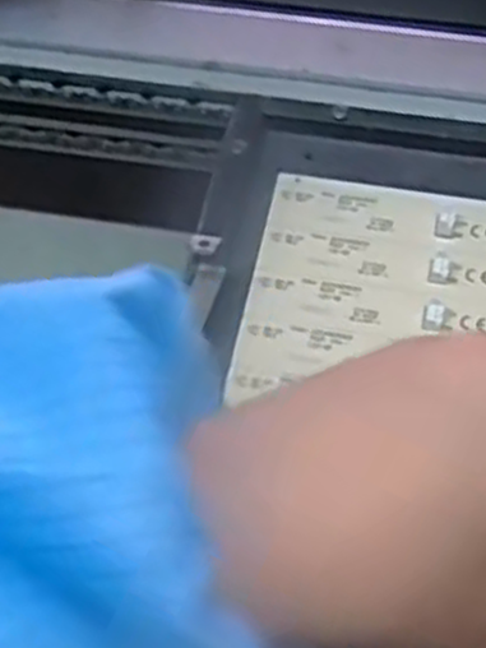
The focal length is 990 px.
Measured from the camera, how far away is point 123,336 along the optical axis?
0.620 ft

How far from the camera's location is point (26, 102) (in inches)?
16.77

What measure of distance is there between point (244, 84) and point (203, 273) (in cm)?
9.3

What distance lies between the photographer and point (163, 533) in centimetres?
17.5

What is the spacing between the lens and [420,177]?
1.236 ft

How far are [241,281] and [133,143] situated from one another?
0.376 ft

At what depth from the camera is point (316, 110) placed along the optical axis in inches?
15.27

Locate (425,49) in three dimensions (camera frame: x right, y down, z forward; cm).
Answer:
(7.6, -11.5, 40.6)

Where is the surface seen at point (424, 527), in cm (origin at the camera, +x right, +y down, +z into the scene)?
(3.8, 4.2, 20.9)

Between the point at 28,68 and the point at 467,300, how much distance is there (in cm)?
21.2

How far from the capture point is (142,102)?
0.418 meters

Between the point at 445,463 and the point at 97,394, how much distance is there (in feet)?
0.248

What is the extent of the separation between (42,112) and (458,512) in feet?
0.950

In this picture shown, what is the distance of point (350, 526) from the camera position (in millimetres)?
206

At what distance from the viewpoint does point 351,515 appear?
0.206 m

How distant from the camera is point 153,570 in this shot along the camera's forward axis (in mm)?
173

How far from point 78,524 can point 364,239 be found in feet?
0.712

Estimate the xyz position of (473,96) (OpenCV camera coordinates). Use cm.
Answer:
(9.3, -9.2, 39.1)
